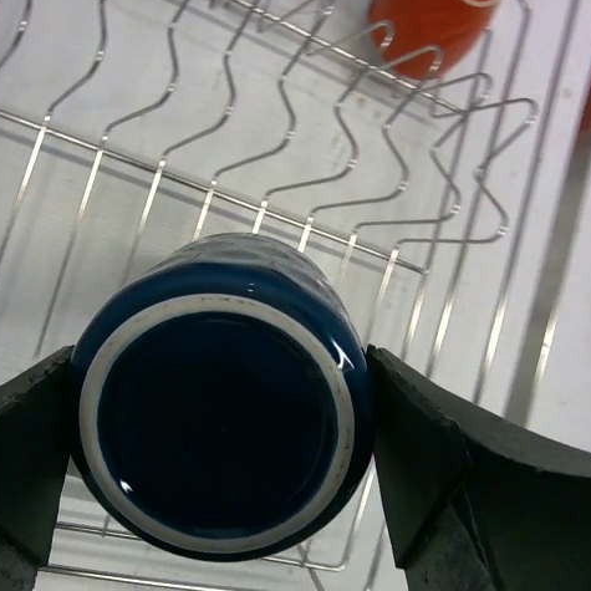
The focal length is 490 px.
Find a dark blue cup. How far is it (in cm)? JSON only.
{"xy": [223, 392], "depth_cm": 11.7}
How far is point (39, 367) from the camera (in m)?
0.122
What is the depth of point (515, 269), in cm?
36.2
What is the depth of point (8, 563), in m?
0.088
